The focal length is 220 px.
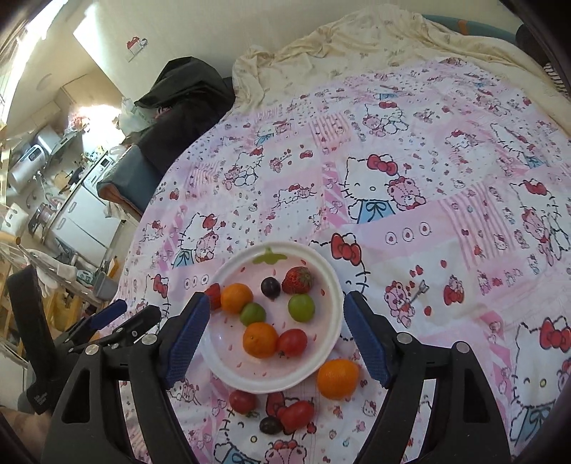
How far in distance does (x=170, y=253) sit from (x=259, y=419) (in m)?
0.337

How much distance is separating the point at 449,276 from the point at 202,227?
415mm

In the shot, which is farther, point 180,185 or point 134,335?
point 180,185

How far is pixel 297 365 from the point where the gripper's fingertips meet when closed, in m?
0.134

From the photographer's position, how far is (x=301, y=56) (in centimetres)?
88.5

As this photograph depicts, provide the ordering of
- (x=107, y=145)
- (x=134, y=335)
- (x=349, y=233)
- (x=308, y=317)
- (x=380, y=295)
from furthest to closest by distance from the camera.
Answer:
(x=107, y=145) > (x=349, y=233) > (x=308, y=317) > (x=380, y=295) > (x=134, y=335)

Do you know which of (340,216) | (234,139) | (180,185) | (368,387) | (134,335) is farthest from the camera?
(234,139)

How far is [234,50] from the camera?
1001 millimetres

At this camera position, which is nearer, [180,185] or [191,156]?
[180,185]

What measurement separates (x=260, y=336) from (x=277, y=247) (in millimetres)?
125

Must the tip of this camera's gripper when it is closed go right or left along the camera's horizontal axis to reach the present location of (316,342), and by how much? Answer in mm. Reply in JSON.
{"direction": "right", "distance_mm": 43}

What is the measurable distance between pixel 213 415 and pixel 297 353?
146 mm

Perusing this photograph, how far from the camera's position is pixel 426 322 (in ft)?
0.568

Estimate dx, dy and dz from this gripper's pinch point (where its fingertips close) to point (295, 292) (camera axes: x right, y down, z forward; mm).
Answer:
(21, 28, 123)

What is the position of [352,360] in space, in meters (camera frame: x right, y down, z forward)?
(0.077, 0.125, 0.189)

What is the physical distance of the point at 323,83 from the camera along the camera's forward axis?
640 mm

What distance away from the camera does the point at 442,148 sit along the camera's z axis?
25.7 centimetres

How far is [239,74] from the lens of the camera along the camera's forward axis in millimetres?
1003

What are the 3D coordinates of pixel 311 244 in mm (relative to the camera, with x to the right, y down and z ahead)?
(45, 10, 286)

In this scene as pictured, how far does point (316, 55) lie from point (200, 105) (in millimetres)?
685

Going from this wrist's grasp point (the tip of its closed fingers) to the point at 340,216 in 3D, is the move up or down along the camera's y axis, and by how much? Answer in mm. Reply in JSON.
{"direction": "up", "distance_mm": 64}

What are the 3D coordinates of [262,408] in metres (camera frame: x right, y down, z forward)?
(-0.016, 0.196, 0.196)

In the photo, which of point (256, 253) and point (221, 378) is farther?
point (256, 253)

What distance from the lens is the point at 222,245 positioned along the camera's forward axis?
0.355 metres

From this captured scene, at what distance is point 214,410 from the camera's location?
0.687ft

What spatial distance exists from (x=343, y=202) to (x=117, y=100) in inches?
138.97

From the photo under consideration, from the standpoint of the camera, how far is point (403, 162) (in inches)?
11.07
